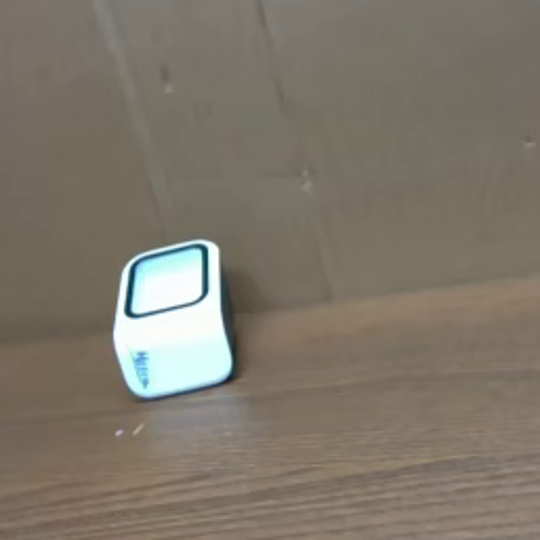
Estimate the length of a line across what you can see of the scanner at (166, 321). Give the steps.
Real size ≈ 9.1 cm
Edges: (113, 331), (225, 311)
Size in the image = √((225 − 113)² + (331 − 311)²) = 114 px
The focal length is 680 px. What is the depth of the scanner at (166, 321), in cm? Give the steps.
Depth = focal length × real size / size in the image = 680 × 9.1 / 114 = 54.3 cm
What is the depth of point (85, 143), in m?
0.639
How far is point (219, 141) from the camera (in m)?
0.608
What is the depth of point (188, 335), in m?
0.529
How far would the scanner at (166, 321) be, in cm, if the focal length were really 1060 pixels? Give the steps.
Depth = focal length × real size / size in the image = 1060 × 9.1 / 114 = 84.6 cm
